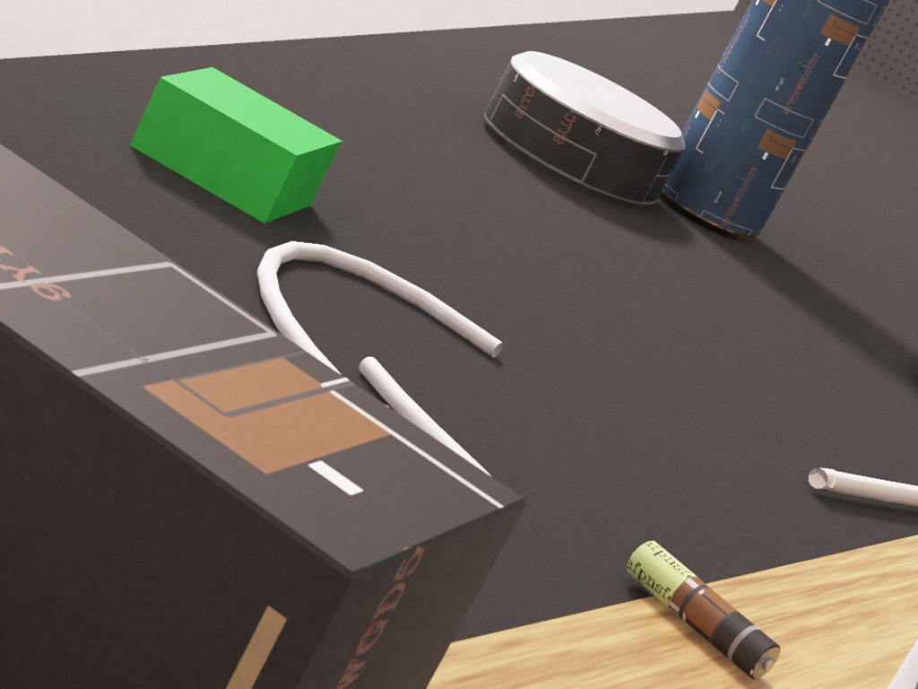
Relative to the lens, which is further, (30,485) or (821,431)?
(821,431)

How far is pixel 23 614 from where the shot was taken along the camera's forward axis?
32.8 cm

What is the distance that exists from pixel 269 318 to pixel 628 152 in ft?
1.108

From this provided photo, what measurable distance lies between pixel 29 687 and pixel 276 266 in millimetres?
303

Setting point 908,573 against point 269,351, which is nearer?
point 269,351

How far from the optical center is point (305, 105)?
32.41 inches

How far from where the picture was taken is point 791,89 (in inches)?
36.64

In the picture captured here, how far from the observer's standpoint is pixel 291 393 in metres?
0.354

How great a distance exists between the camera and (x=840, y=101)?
1537 mm

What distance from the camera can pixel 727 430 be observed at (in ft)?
2.299

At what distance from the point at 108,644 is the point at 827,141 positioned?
1077 millimetres

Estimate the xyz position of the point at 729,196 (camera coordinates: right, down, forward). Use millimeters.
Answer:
(120, -66, 947)

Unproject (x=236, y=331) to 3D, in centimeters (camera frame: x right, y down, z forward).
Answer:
(-3.8, -0.2, 36.7)

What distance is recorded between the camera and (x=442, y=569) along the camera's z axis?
0.339 m

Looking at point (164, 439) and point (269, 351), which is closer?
point (164, 439)

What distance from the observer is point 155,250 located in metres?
0.385

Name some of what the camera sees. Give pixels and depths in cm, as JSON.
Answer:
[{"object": "block", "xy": [235, 143], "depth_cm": 66.7}]

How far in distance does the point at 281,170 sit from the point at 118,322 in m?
0.322
